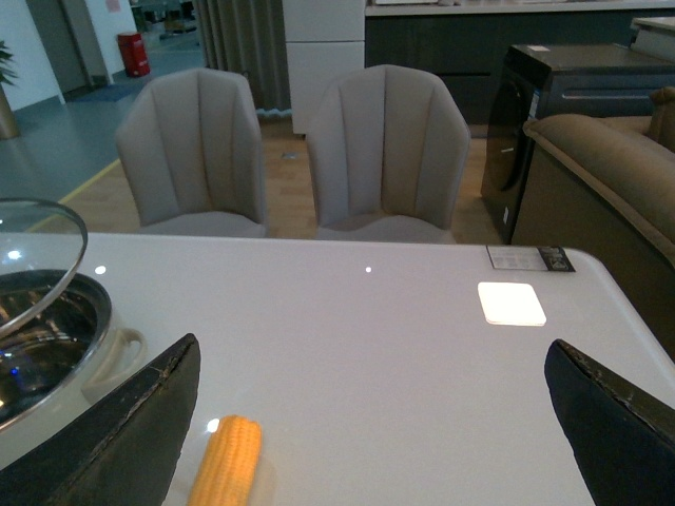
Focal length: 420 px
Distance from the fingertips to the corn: 32.8 cm.
